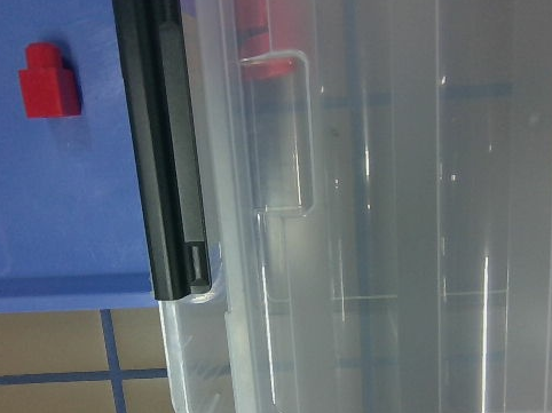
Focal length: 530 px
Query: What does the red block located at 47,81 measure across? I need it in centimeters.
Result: 4.0
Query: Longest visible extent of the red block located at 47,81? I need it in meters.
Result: 0.061
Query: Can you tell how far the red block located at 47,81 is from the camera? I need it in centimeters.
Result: 41.8
